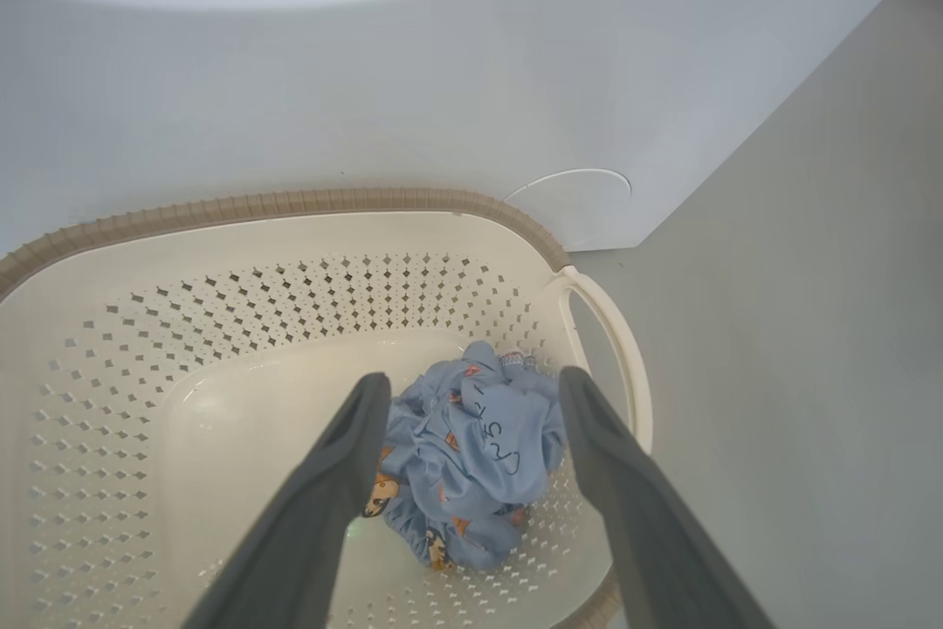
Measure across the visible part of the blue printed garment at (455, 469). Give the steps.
True size: about 14.4 cm
Opposite edges: (413, 551), (517, 354)
Apparent size = sqrt((517 - 413)^2 + (551 - 354)^2) = 223 px
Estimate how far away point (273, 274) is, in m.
0.247
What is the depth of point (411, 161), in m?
0.221
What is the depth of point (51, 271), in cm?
17.9
